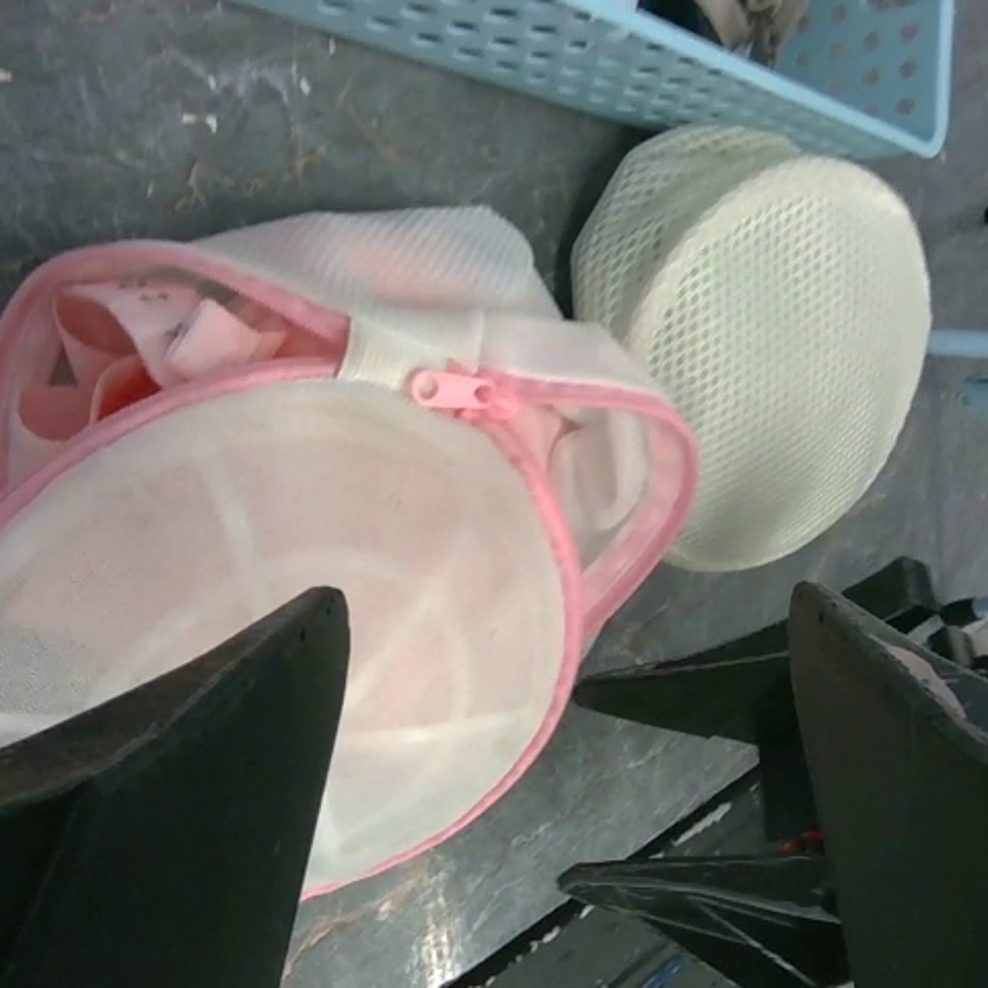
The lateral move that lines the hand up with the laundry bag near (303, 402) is 52 mm to the left.
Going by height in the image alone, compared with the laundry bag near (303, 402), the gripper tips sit lower.
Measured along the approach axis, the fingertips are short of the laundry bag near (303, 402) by 46 mm.
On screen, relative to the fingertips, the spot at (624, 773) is lower.
